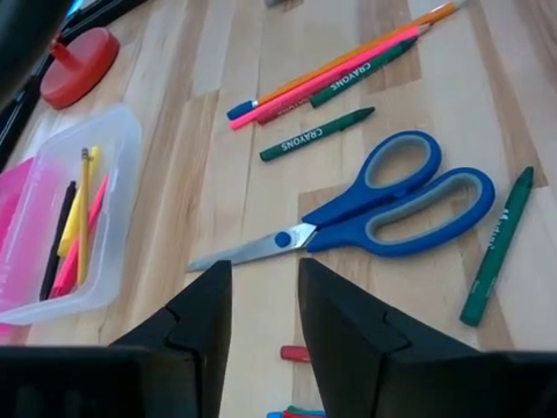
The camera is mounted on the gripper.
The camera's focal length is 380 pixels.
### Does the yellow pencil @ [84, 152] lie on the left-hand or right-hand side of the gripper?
Left

